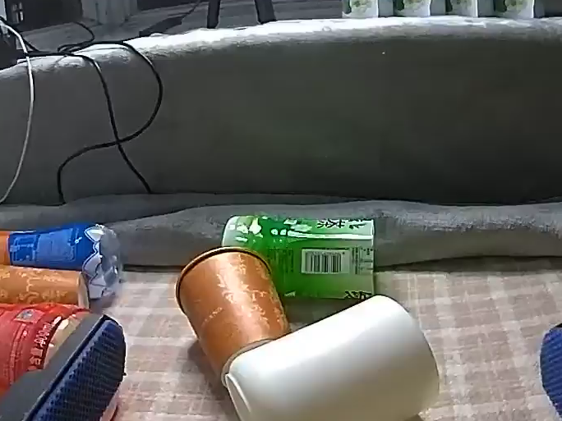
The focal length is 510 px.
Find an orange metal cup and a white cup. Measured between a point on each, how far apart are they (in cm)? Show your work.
Orange metal cup: pixel (227, 295), depth ≈ 30.6 cm
White cup: pixel (318, 391), depth ≈ 22.3 cm
Difference across the image ≈ 6.4 cm
Depth difference = 30.6 − 22.3 = 8.3 cm
Straight-line distance = √(difference across the image² + depth difference²) = √(6.4² + 8.3²) = 10.5 cm
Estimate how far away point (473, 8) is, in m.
0.56
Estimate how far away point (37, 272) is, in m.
0.34
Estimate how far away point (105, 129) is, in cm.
45.9
